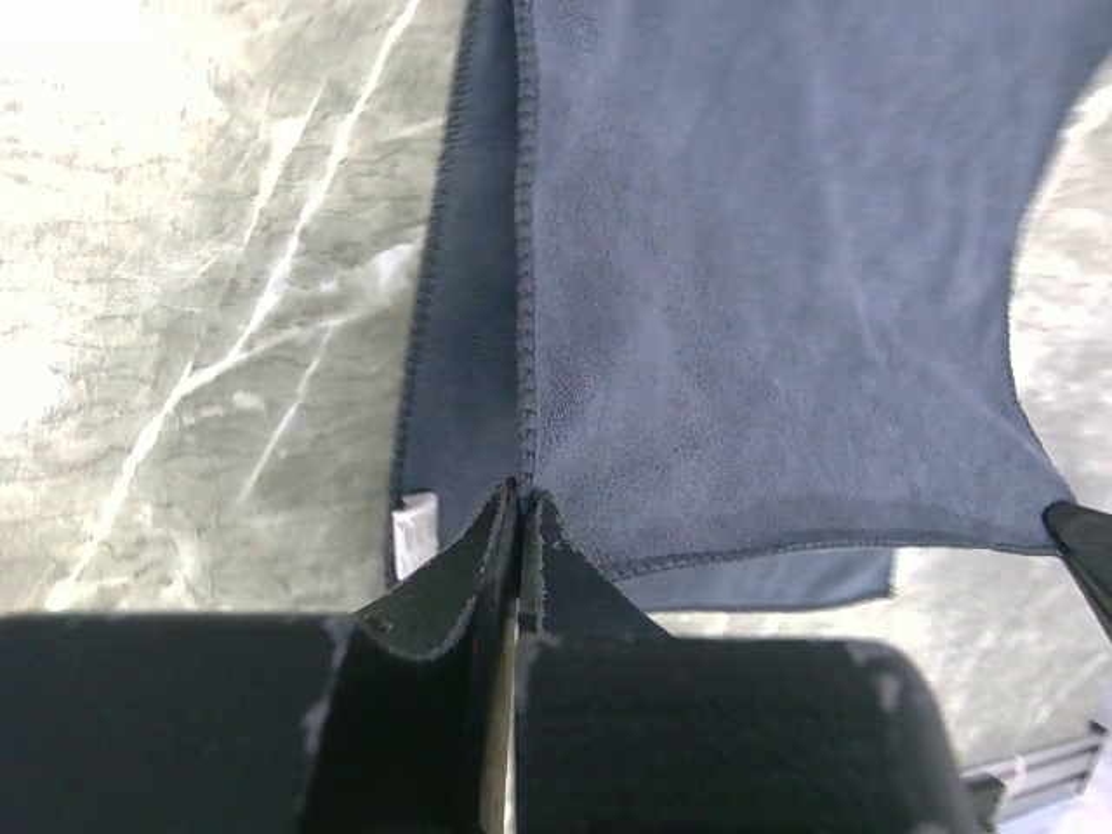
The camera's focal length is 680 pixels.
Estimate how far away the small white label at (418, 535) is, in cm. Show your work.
True size ~ 1.5 cm
Edge pixels: (393, 537), (436, 535)
Size in the image = sqrt((436 - 393)**2 + (537 - 535)**2) = 43 px
Depth = focal length * true size / size in the image = 680 * 1.5 / 43 = 23.7 cm
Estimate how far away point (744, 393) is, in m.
0.264
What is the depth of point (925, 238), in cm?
30.4
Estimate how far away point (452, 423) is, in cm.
22.3
